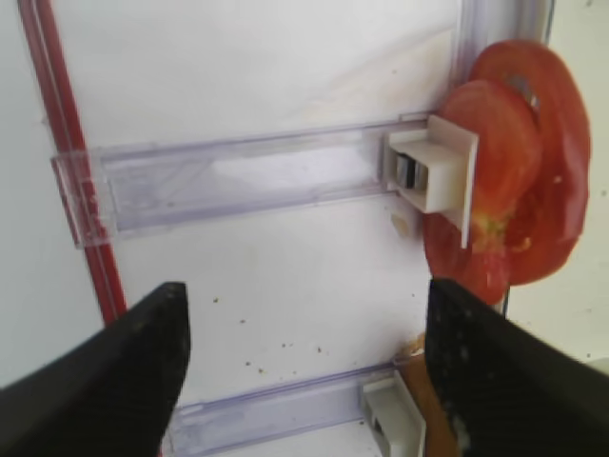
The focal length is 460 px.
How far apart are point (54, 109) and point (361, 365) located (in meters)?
0.195

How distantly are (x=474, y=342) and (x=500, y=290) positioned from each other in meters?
0.098

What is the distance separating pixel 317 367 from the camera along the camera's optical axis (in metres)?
0.254

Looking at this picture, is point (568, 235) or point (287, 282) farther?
point (287, 282)

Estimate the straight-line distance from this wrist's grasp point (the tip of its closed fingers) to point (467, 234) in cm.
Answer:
8.5

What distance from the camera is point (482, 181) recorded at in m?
0.166

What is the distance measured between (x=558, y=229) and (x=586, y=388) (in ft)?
0.350

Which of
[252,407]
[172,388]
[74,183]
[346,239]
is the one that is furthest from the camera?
[252,407]

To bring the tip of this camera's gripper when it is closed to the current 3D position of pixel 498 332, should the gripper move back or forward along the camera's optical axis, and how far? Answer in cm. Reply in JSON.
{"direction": "back", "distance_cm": 3.3}

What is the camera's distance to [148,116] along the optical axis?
184 millimetres

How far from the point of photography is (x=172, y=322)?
109 millimetres

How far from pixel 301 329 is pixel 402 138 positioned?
0.111 meters

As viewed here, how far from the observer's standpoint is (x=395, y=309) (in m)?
0.249

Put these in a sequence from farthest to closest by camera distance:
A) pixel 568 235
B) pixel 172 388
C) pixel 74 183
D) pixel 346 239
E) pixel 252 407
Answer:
pixel 252 407
pixel 346 239
pixel 74 183
pixel 568 235
pixel 172 388

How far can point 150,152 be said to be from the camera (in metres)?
0.189

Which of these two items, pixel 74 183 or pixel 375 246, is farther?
pixel 375 246

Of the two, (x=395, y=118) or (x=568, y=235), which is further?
(x=395, y=118)

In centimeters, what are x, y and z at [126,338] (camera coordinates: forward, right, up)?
(8.8, -3.3, -2.5)

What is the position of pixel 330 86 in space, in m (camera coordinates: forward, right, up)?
(0.194, 0.010, 0.050)

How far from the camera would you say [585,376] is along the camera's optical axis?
0.238ft

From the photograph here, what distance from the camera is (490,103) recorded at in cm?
16.0

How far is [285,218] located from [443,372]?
0.117 meters

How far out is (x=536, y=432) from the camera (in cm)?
7.0

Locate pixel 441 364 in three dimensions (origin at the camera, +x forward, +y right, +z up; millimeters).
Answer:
(112, 32, -38)

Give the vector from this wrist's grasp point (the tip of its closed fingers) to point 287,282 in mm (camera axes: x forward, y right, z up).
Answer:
(108, -10, -9)

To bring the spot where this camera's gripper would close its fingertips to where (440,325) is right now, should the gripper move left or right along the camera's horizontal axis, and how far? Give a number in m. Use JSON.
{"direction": "right", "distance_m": 0.031}

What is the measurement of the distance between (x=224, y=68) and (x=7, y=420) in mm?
146
